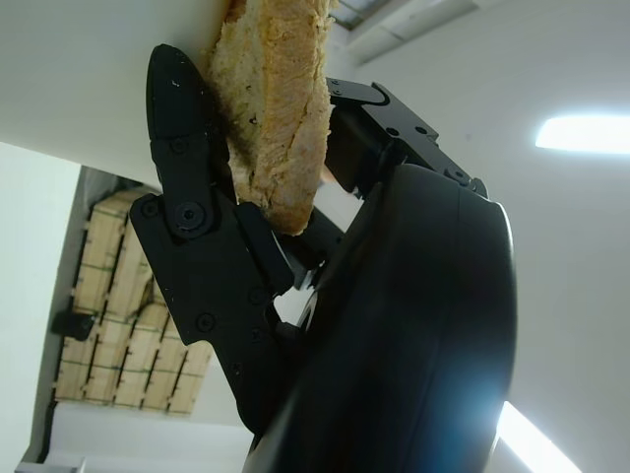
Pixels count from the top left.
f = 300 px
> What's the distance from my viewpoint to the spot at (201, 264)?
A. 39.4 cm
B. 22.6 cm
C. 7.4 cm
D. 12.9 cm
C.
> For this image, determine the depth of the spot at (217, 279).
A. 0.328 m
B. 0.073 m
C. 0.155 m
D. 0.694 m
B.
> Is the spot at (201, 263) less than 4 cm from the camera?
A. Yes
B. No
B.
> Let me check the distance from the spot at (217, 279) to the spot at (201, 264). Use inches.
0.2 in
